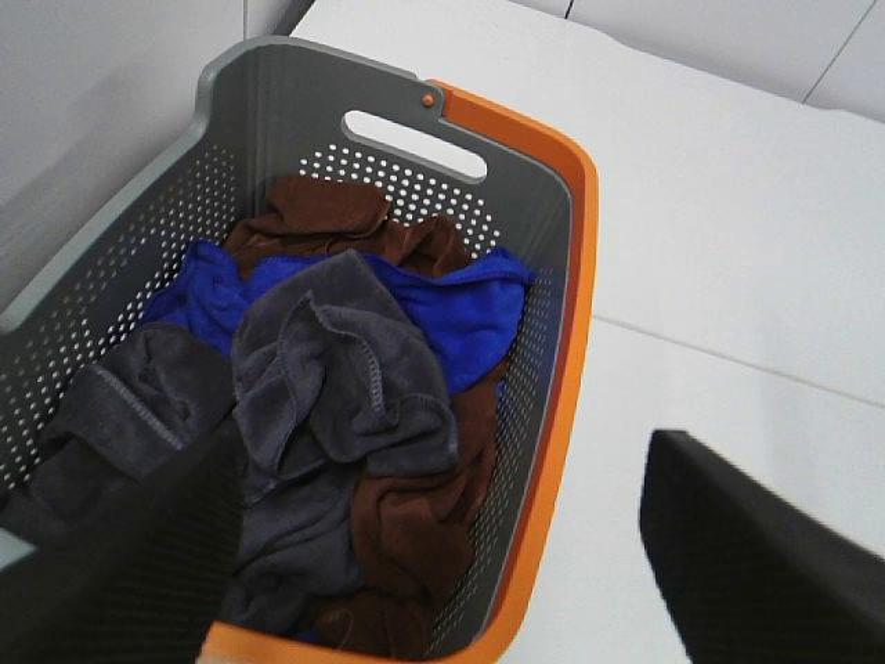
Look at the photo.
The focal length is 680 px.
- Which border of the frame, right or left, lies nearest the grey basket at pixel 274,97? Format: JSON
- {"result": "left"}
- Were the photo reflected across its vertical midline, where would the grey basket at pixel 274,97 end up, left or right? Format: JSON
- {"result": "right"}
